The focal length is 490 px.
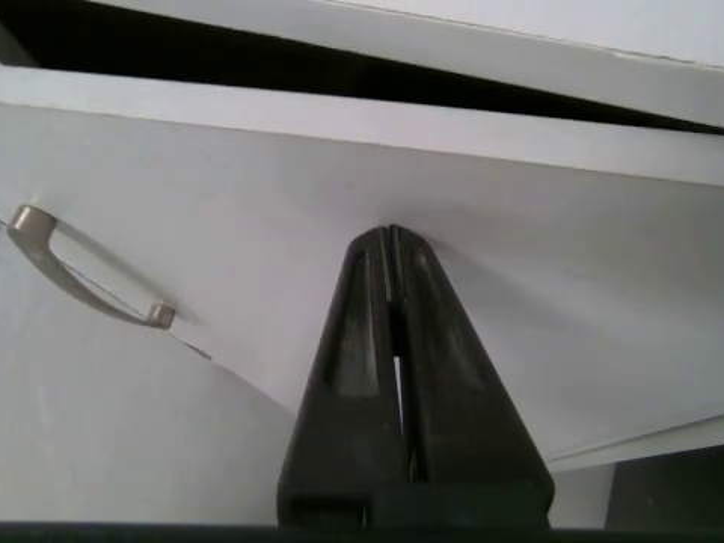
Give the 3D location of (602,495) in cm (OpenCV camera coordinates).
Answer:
(37.5, 34.9, 77.6)

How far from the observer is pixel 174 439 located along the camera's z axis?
909 mm

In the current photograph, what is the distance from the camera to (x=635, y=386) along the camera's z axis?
169mm

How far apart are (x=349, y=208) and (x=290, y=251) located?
4.5cm

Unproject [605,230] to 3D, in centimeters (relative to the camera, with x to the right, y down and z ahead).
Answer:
(5.0, -0.9, 10.2)

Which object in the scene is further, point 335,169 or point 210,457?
point 210,457

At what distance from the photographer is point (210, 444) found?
89.9 centimetres

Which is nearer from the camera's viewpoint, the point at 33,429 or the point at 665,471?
the point at 665,471

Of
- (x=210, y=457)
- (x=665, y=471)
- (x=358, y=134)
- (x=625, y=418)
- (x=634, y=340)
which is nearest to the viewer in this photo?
(x=358, y=134)

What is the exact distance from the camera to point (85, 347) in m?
1.000

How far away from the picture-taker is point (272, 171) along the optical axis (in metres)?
0.119

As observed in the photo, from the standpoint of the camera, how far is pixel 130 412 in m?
0.938

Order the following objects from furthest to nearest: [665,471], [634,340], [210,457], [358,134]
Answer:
[210,457]
[665,471]
[634,340]
[358,134]

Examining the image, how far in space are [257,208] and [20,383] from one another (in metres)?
1.100

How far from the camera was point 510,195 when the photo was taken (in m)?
0.102

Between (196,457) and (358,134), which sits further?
(196,457)

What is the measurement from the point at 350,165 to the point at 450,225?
1.09 inches

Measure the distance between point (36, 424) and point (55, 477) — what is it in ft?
0.371

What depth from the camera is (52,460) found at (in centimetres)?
91.9

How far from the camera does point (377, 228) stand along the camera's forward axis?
4.92 inches

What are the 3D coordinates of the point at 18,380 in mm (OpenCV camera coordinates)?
(-696, 222, 988)

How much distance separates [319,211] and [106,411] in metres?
0.987

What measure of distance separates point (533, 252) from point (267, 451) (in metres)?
0.858
